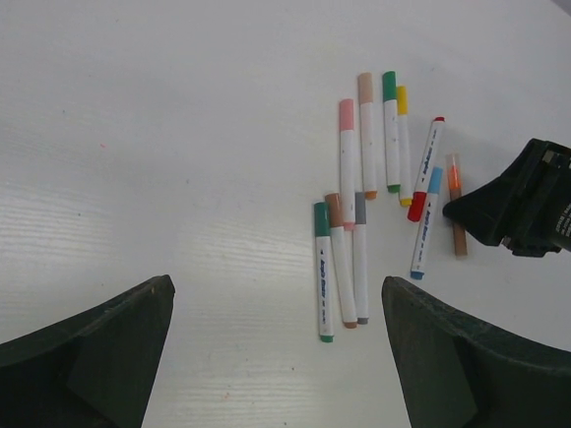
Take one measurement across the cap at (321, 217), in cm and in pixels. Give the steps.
Actual size ≈ 2.9 cm
Edge pixels: (321, 202), (322, 235)
Size in the image = √((322 - 321)² + (235 - 202)²) = 33 px
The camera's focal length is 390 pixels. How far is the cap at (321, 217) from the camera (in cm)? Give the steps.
Distance from the camera = focal length × actual size / size in the image = 390 × 2.9 / 33 = 34.3 cm
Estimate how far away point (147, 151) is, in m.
0.274
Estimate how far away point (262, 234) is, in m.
0.313
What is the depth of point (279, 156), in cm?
32.4
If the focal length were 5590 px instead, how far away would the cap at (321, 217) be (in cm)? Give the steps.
Distance from the camera = focal length × actual size / size in the image = 5590 × 2.9 / 33 = 491.2 cm
